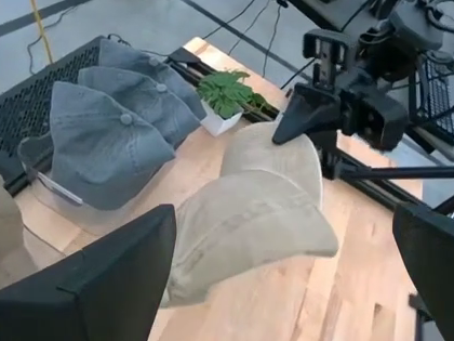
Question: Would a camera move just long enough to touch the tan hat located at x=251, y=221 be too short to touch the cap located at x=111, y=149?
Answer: yes

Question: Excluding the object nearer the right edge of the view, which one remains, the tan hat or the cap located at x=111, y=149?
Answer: the cap

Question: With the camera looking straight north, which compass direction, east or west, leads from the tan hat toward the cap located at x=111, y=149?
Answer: west

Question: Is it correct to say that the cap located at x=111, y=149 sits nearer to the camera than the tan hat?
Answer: no

